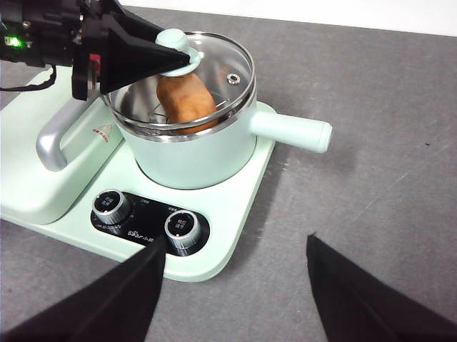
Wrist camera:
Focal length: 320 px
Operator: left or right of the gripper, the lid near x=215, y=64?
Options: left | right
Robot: left
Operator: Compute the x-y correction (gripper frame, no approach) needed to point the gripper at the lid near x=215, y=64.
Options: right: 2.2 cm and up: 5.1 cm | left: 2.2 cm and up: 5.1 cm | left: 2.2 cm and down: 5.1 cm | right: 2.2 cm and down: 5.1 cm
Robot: left: 2.2 cm and up: 5.1 cm
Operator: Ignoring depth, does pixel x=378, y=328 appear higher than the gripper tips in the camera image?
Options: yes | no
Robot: no
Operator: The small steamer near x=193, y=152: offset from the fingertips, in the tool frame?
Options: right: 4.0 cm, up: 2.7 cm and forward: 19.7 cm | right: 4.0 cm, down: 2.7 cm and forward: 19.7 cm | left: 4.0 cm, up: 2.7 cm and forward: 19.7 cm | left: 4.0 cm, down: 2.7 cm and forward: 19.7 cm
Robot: left: 4.0 cm, down: 2.7 cm and forward: 19.7 cm
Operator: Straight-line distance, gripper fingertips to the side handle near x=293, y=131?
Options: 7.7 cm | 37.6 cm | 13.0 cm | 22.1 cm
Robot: 22.1 cm
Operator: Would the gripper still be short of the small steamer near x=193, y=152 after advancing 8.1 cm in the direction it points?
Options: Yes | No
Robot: Yes
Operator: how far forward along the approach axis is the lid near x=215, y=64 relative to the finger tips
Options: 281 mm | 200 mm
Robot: 281 mm
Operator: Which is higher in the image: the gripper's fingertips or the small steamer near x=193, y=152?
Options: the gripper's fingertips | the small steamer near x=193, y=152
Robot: the small steamer near x=193, y=152
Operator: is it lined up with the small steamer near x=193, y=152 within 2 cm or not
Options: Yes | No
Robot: No
